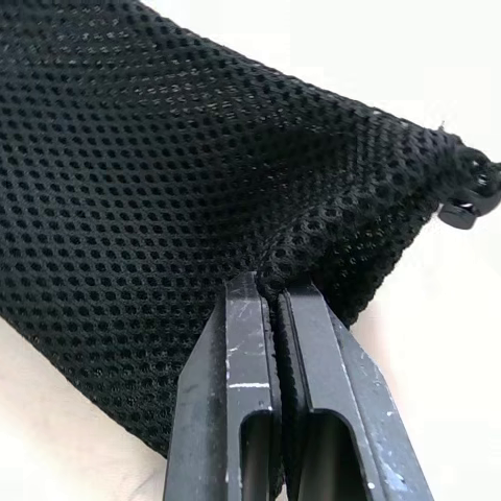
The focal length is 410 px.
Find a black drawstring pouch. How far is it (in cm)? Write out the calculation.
Position in the image: (94, 162)
Edges: (88, 398), (231, 51)
Apparent size = √((231 - 88)² + (398 - 51)²) = 375 px
True size ≈ 9.9 cm
Distance from the camera = focal length · true size / apparent size = 410 · 9.9 / 375 = 10.8 cm
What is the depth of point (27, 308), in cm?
10.1
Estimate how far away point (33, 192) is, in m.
0.109
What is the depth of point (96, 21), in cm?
12.2
